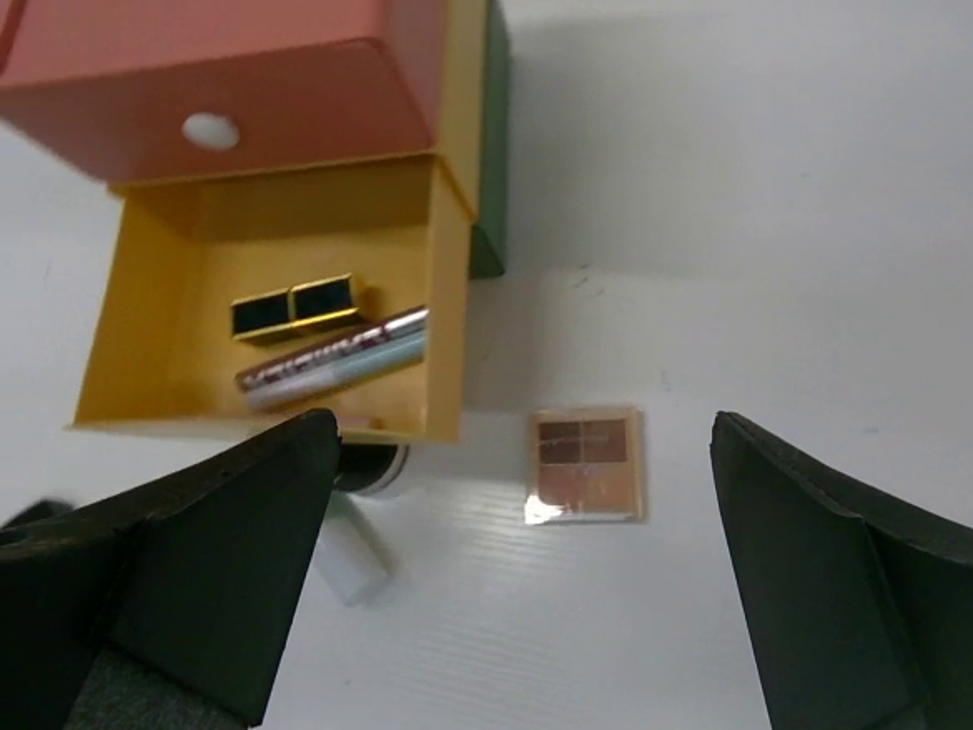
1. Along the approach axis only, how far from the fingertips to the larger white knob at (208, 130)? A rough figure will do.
0.17m.
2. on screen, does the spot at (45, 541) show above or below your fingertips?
Below.
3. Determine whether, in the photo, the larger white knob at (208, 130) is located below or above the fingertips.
Above.
